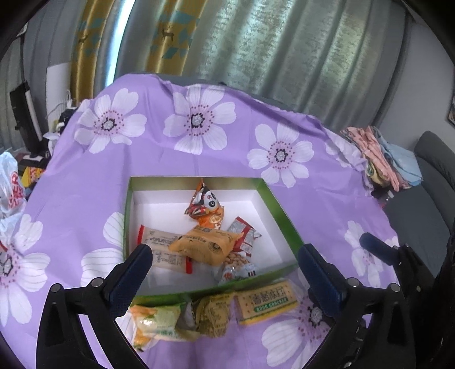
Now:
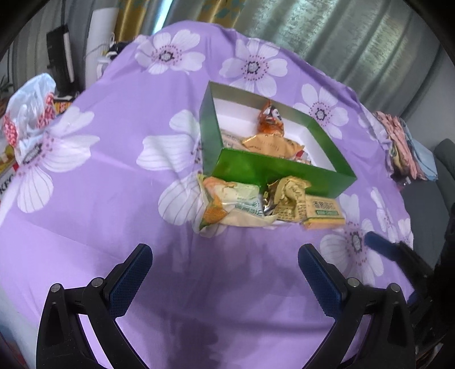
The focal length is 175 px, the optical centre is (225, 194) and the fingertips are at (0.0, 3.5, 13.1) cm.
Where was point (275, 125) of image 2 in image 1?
[208, 214]
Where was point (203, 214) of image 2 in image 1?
[134, 337]
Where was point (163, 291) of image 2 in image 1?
out of view
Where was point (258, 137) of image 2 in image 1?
[184, 242]
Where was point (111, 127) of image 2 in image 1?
[56, 243]
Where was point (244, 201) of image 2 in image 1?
[163, 329]
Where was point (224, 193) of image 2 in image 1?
[144, 325]
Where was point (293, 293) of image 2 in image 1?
out of view
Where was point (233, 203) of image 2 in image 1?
[152, 333]
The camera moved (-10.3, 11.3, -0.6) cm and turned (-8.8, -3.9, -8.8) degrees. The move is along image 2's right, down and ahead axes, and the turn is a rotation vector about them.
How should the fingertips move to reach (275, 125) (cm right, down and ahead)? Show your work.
Match in image 1: (208, 214)
Lens distortion: too large to triangulate
Depth ≈ 30.1 cm
Right of the camera ≈ 9.3 cm
Down from the camera ≈ -12.8 cm
From the fingertips = (right, down, depth) − fingertips = (9.3, -12.8, 30.1) − (0.0, 3.5, 13.1) = (9.3, -16.3, 17.0) cm
Would the fingertips close on that exact spot? no
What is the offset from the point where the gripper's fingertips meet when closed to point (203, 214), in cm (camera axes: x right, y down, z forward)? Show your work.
Match in image 1: (134, 337)
Lens distortion: too large to triangulate
Depth ≈ 17.6 cm
Right of the camera = (x − centre x) × depth ÷ focal length = (203 − 225) × 17.6 ÷ 175 = -2.2 cm
Down from the camera = (y − centre y) × depth ÷ focal length = (214 − 194) × 17.6 ÷ 175 = 2.0 cm
From the fingertips = (right, down, depth) − fingertips = (-2.2, 2.0, 17.6) − (0.0, 3.5, 13.1) = (-2.2, -1.5, 4.5) cm
Would the fingertips close on that exact spot? no
